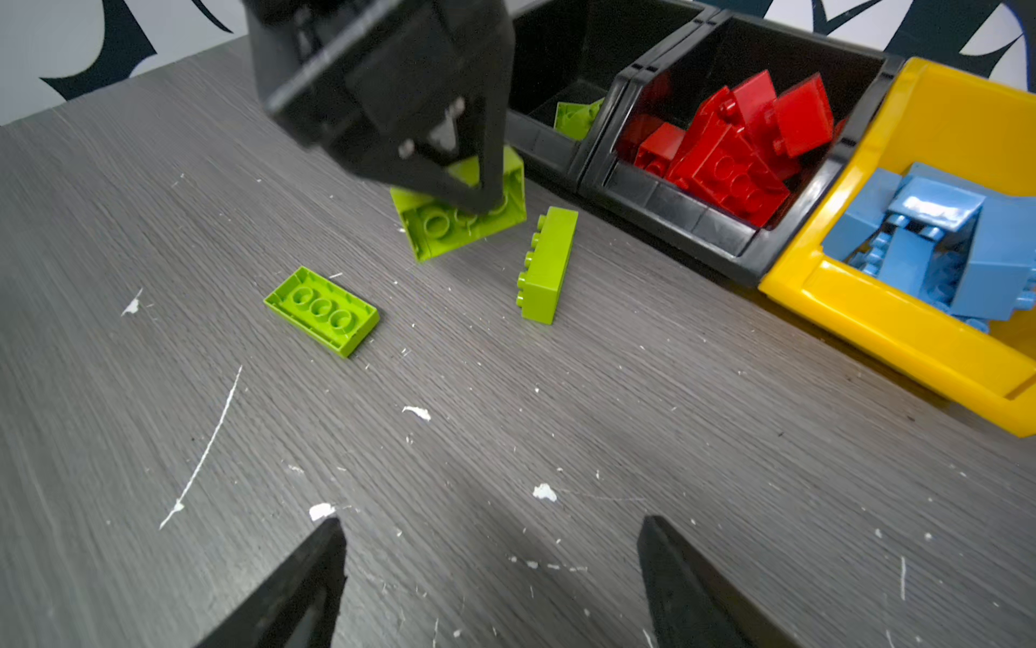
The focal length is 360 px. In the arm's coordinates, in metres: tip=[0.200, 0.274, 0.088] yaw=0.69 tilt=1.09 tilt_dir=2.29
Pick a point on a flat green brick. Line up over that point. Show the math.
Flat green brick: pixel (322, 311)
Where the gripper would land: (502, 562)
Offset right in the picture ≈ -0.108 m
Offset up in the picture ≈ 0.124 m
Picture right, in the arm's axes = (cos(yaw), sin(yaw)) = (cos(0.69), sin(0.69)) = (0.771, 0.637)
Picture up, in the arm's axes = (-sin(yaw), cos(yaw)) = (-0.637, 0.771)
Move = offset right * picture right + offset up * picture up = -0.108 * (0.771, 0.637) + 0.124 * (-0.637, 0.771) = (-0.162, 0.027) m
Target = tip + move = (0.200, 0.274) + (-0.162, 0.027) = (0.038, 0.301) m
Length of the move = sqrt((-0.162)^2 + 0.027^2) = 0.164 m
Lined up before the move (within 0.02 m)? 0.164 >= 0.02, so no
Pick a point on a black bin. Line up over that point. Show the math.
Black bin: pixel (672, 207)
Where the gripper would land: (502, 562)
Offset right in the picture ≈ 0.109 m
Offset up in the picture ≈ 0.171 m
Picture right, in the arm's axes = (cos(yaw), sin(yaw)) = (cos(0.69), sin(0.69)) = (0.771, 0.637)
Picture up, in the arm's axes = (-sin(yaw), cos(yaw)) = (-0.637, 0.771)
Move = offset right * picture right + offset up * picture up = 0.109 * (0.771, 0.637) + 0.171 * (-0.637, 0.771) = (-0.025, 0.201) m
Target = tip + move = (0.200, 0.274) + (-0.025, 0.201) = (0.175, 0.475) m
Length of the move = sqrt((-0.025)^2 + 0.201^2) = 0.203 m
Lined up before the move (within 0.02 m)? 0.203 >= 0.02, so no
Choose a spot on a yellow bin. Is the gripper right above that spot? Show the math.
Yellow bin: pixel (897, 336)
Where the gripper would land: (502, 562)
Offset right in the picture ≈ 0.196 m
Offset up in the picture ≈ 0.085 m
Picture right, in the arm's axes = (cos(yaw), sin(yaw)) = (cos(0.69), sin(0.69)) = (0.771, 0.637)
Picture up, in the arm's axes = (-sin(yaw), cos(yaw)) = (-0.637, 0.771)
Move = offset right * picture right + offset up * picture up = 0.196 * (0.771, 0.637) + 0.085 * (-0.637, 0.771) = (0.097, 0.190) m
Target = tip + move = (0.200, 0.274) + (0.097, 0.190) = (0.297, 0.464) m
Length of the move = sqrt(0.097^2 + 0.190^2) = 0.213 m
Lined up (within 0.02 m)? 0.213 >= 0.02, so no
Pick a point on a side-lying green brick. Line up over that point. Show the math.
Side-lying green brick: pixel (548, 263)
Where the gripper would land: (502, 562)
Offset right in the picture ≈ 0.030 m
Offset up in the picture ≈ 0.135 m
Picture right, in the arm's axes = (cos(yaw), sin(yaw)) = (cos(0.69), sin(0.69)) = (0.771, 0.637)
Picture up, in the arm's axes = (-sin(yaw), cos(yaw)) = (-0.637, 0.771)
Move = offset right * picture right + offset up * picture up = 0.030 * (0.771, 0.637) + 0.135 * (-0.637, 0.771) = (-0.063, 0.123) m
Target = tip + move = (0.200, 0.274) + (-0.063, 0.123) = (0.137, 0.397) m
Length of the move = sqrt((-0.063)^2 + 0.123^2) = 0.138 m
Lined up before the move (within 0.02 m)? 0.138 >= 0.02, so no
